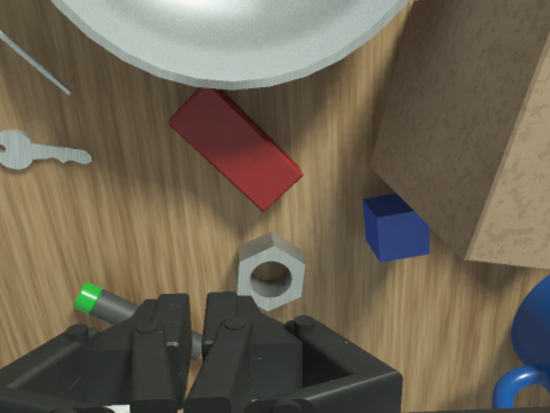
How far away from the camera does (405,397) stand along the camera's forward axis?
0.929 feet

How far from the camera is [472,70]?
0.145m

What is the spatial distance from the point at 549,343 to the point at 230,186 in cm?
18.0

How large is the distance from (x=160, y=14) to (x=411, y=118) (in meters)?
0.107

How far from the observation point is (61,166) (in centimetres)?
20.8

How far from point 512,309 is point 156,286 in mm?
199

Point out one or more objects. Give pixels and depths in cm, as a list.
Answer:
- block [235,146]: 19.6 cm
- nut [273,287]: 23.5 cm
- box [502,127]: 12.7 cm
- key [30,150]: 20.1 cm

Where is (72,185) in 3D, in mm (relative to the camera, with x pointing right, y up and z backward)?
(-98, 10, -212)

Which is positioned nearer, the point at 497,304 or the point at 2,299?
the point at 2,299

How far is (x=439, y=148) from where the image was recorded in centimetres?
15.9

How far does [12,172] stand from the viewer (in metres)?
0.207

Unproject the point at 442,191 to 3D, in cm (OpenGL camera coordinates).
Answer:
(5.5, 0.5, -15.4)

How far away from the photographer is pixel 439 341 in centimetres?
26.9

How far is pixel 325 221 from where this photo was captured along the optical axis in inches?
9.17

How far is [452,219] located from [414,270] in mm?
109

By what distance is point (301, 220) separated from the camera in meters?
0.231
